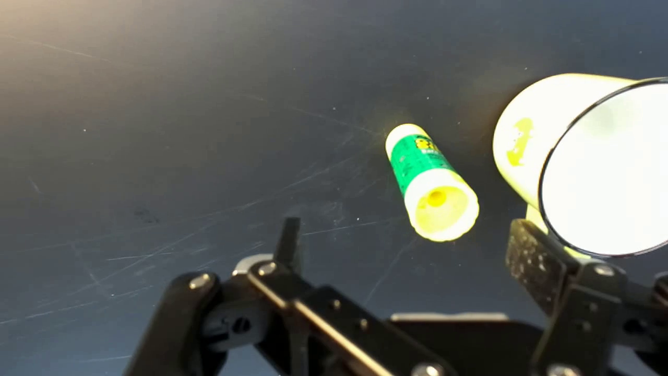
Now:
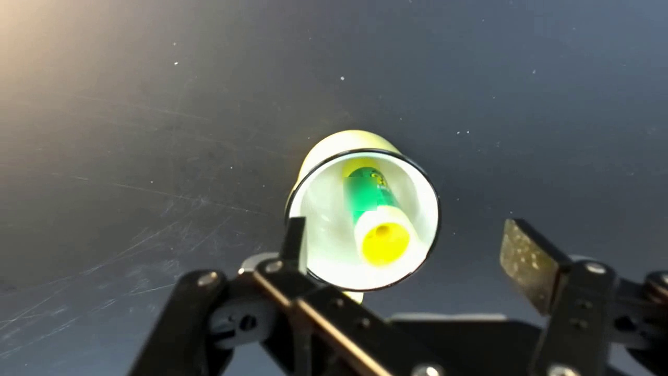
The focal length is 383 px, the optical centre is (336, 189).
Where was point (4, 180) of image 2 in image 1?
[171, 94]
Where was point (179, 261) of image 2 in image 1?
[342, 204]
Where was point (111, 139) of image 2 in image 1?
[301, 53]
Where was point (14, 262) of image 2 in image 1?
[164, 191]
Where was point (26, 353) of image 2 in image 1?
[156, 294]
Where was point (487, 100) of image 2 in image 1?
out of view
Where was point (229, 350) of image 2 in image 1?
on the gripper
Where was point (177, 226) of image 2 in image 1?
[350, 163]
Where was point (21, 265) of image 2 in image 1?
[170, 194]
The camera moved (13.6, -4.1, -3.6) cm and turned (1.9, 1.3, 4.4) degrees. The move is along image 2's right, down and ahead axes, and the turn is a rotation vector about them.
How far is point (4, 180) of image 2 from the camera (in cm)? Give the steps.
In image 1: (171, 94)
Lens distortion: small
Without the rotation = (171, 94) rotated by (-1.9, -1.3, -4.4) degrees = (155, 120)
Parallax in x = 155 − 4 = 151 px
Pixels from centre = 155 − 336 = -181 px
Depth = (focal length × move right − pixels from centre × move ahead) ÷ parallax = (383 × 13.6 − (-181) × (-3.6)) ÷ 151 = (5208.8 − 651.6) ÷ 151 = 4557.2 ÷ 151 = 30.2 cm
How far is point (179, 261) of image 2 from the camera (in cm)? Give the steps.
In image 1: (342, 204)
Lens distortion: small
Without the rotation = (342, 204) rotated by (-1.9, -1.3, -4.4) degrees = (335, 217)
Parallax in x = 335 − 179 = 156 px
Pixels from centre = 335 − 336 = -1 px
Depth = (focal length × move right − pixels from centre × move ahead) ÷ parallax = (383 × 13.6 − (-1) × (-3.6)) ÷ 156 = (5208.8 − 3.6) ÷ 156 = 5205.2 ÷ 156 = 33.4 cm
